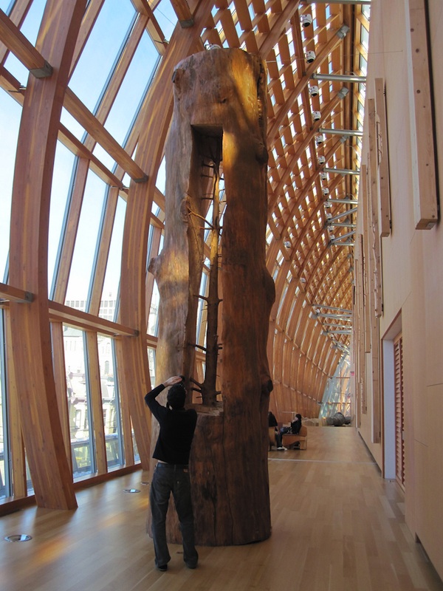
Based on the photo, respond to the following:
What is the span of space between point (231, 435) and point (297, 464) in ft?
21.2

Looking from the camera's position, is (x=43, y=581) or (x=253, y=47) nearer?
(x=43, y=581)

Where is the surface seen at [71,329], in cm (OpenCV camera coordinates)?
(-234, 53, 892)

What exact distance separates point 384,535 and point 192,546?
2188mm

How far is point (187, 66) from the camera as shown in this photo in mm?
5887

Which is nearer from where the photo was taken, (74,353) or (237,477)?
(237,477)

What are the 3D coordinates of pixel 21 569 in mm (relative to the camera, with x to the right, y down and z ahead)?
(-1441, 1974, 4137)

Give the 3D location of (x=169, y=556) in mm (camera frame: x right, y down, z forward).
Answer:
(-387, 1942, 4266)

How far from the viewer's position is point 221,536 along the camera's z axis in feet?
16.0

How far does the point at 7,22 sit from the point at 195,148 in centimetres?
223

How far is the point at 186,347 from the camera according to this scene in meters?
5.43

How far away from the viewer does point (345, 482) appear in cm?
895

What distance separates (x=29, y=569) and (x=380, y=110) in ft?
22.9

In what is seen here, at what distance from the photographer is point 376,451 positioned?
1123 centimetres

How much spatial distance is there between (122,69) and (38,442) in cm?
607

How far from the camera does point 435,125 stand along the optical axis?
3875mm

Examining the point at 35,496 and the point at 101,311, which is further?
the point at 101,311

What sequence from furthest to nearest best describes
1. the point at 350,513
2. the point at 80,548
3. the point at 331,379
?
the point at 331,379
the point at 350,513
the point at 80,548

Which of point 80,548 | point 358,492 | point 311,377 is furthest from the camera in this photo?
point 311,377

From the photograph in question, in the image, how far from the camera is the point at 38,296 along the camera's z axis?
6.30m

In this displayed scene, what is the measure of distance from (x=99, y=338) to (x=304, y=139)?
509 inches

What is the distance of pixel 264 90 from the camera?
6160mm

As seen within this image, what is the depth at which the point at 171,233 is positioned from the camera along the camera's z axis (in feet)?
18.9
